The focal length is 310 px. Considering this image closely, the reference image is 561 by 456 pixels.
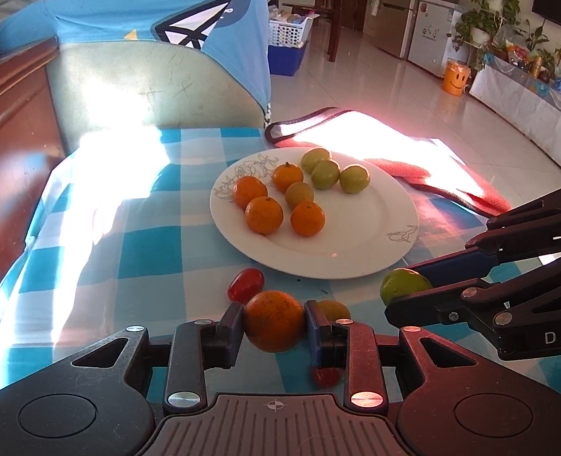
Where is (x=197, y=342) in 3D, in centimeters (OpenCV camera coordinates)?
(-2.6, 3.6, 9.0)

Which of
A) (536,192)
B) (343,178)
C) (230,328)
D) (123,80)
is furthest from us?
(536,192)

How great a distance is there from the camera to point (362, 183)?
31.5 cm

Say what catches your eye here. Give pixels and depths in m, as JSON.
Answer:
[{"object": "pink towel", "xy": [414, 171], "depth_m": 0.351}, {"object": "red cherry tomato", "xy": [246, 284], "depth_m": 0.220}, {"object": "white plate", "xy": [360, 246], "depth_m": 0.267}, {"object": "brownish fruit", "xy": [299, 194], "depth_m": 0.286}]

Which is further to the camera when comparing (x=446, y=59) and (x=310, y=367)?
(x=446, y=59)

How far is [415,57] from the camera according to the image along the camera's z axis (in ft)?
8.11

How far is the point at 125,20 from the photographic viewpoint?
0.961 ft

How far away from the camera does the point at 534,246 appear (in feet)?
0.43

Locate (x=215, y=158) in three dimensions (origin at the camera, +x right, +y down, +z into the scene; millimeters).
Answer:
(-81, -87, 376)

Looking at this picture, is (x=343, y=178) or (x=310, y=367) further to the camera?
(x=343, y=178)

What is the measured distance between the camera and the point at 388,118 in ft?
4.65

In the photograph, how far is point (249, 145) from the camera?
40.5cm

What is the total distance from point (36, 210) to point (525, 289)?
0.42m

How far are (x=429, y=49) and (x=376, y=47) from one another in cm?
85.2

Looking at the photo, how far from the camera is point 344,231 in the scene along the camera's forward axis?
28.1cm

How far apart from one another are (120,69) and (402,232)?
1.297ft

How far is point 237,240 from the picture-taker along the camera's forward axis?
250 mm

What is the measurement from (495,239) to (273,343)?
0.13 meters
